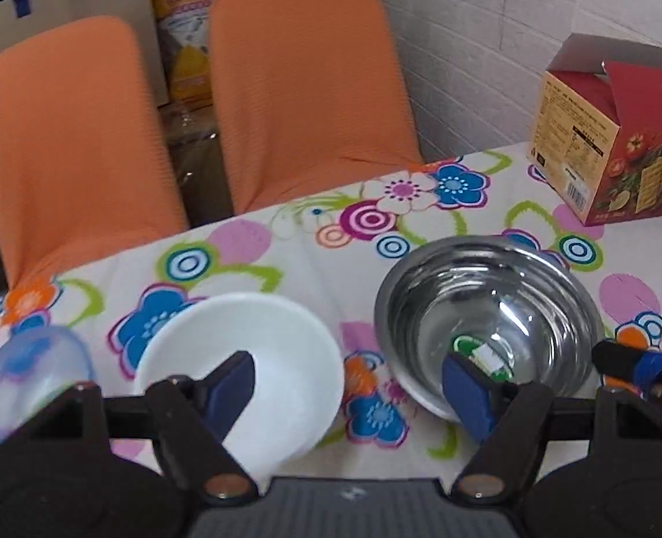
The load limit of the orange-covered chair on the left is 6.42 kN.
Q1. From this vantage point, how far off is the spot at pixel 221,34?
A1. about 63.4 cm

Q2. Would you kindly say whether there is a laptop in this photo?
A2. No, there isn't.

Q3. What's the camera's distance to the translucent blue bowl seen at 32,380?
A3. about 25.4 cm

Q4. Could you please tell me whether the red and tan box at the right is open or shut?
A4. The box is open, with its flaps raised.

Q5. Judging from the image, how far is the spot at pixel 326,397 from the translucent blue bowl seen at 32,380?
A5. about 22.1 cm

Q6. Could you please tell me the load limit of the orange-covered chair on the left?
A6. 6.42 kN

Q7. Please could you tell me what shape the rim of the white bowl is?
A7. Round

